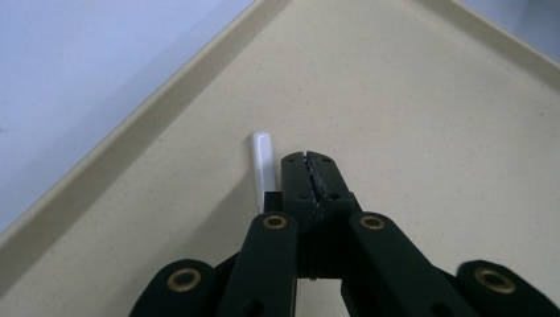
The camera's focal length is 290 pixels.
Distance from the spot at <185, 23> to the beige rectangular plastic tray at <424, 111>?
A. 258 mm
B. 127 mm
B
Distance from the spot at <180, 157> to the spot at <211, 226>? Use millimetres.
29 mm
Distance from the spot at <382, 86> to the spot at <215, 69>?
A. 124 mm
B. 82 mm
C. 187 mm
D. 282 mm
B
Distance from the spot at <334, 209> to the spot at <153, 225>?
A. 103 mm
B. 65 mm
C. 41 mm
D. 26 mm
B
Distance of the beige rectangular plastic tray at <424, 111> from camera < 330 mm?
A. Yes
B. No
A
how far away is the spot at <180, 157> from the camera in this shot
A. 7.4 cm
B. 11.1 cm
B
